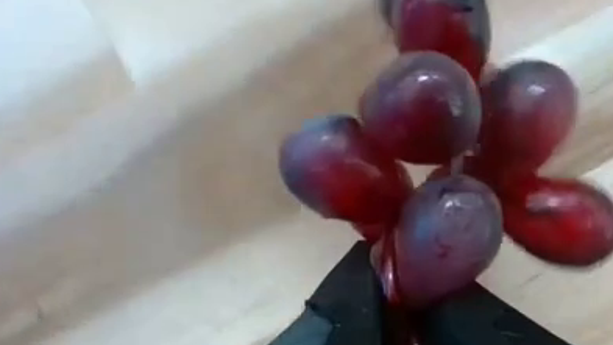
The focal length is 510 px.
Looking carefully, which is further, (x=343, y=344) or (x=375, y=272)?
(x=375, y=272)

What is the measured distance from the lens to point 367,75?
15.0 cm

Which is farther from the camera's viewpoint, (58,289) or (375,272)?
(58,289)

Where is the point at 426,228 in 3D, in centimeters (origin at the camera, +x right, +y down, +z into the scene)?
(1.9, 0.9, 7.9)

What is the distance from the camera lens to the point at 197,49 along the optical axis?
0.495 ft

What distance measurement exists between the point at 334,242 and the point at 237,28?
70 millimetres

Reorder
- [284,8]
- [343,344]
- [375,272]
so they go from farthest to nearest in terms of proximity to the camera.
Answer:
[284,8] > [375,272] > [343,344]

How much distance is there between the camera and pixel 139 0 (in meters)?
0.149

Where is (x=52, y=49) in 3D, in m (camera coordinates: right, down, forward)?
(-0.073, -0.035, 0.152)

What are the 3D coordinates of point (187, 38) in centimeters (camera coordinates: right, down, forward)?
(-3.4, -3.9, 15.1)

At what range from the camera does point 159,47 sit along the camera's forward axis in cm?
15.1

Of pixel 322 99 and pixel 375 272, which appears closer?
pixel 375 272

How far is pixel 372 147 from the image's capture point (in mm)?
90

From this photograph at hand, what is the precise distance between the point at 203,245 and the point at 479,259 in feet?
0.336

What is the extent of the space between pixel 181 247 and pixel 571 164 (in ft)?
0.410

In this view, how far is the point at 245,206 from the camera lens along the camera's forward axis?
0.518ft

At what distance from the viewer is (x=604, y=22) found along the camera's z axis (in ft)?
0.476

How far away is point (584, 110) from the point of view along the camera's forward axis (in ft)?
0.489

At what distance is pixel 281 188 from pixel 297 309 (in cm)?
4.0

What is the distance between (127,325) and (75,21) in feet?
0.307

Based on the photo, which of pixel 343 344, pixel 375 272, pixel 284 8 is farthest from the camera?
pixel 284 8

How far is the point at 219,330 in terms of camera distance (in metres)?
0.165

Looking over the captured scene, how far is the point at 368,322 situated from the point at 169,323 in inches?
4.43
